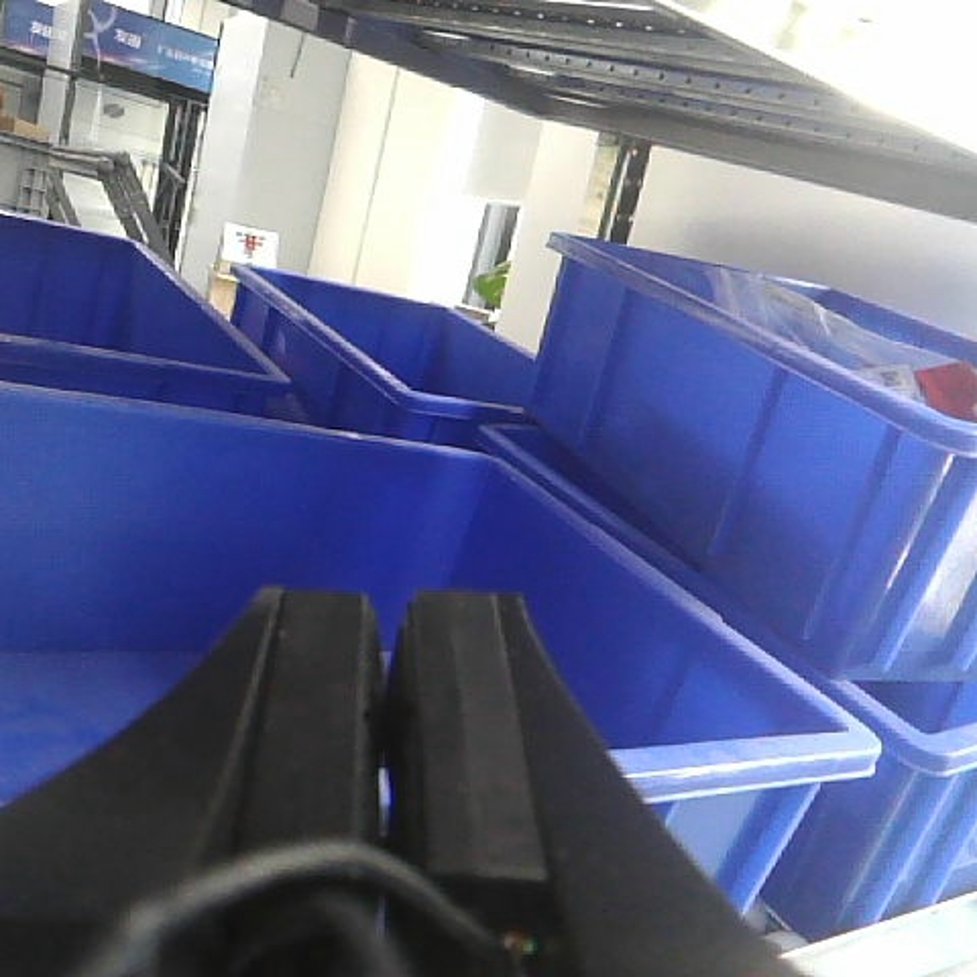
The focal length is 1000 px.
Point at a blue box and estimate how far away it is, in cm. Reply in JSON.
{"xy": [868, 520], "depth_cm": 61.7}
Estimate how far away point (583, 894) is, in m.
0.070
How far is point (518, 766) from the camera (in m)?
0.087
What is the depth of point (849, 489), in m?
0.627
